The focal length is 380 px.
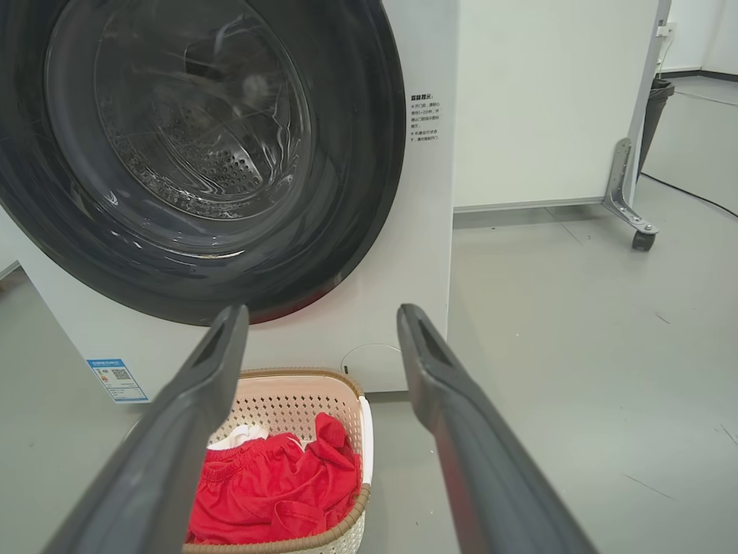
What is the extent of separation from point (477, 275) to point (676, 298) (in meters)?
0.415

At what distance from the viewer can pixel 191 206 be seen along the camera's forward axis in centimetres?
50.0

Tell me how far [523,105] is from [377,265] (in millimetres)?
763

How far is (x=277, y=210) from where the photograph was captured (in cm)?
46.8

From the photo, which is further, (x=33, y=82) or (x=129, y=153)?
(x=129, y=153)

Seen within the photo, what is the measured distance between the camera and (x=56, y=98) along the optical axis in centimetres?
40.3

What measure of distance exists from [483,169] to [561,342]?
1.793ft

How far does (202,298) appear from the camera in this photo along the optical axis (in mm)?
487

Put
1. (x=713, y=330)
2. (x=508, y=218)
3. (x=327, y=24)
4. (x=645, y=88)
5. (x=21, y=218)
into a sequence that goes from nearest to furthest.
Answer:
(x=327, y=24)
(x=21, y=218)
(x=713, y=330)
(x=645, y=88)
(x=508, y=218)

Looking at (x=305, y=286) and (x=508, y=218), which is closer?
(x=305, y=286)

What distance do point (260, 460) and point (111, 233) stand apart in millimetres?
362

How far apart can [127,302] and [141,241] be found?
0.087 m

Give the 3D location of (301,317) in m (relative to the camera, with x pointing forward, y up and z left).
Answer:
(0.543, -0.059, 0.098)

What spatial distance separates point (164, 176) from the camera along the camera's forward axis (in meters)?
0.488

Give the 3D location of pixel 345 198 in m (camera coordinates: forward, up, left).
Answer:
(0.434, 0.089, 0.027)

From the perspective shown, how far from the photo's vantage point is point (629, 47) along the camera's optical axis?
962 millimetres

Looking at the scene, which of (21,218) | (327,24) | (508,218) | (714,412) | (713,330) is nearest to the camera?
(327,24)

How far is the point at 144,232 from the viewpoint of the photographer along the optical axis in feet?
1.597

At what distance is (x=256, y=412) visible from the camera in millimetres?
548

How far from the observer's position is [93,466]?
569 mm

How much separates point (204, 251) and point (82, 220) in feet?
0.527

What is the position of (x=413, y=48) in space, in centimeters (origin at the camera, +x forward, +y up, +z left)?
(38.1, 21.8, -4.2)

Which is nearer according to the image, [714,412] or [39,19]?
[39,19]
